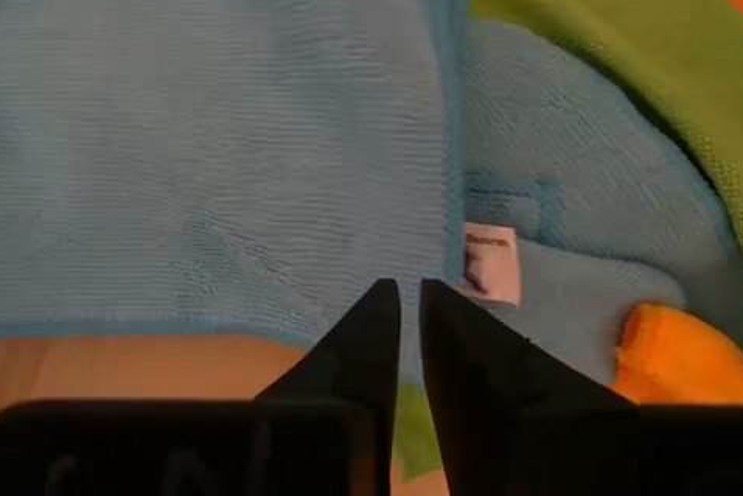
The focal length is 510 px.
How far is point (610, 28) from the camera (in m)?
0.15
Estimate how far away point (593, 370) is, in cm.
17.0
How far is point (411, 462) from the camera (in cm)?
18.3
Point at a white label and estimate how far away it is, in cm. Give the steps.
Position in the image: (488, 260)
Edge pixels: (488, 300), (497, 226)
Apparent size = sqrt((497 - 488)^2 + (300 - 226)^2) = 75 px
Real size: about 2.0 cm
Distance = focal length * real size / apparent size = 510 * 2.0 / 75 = 13.6 cm
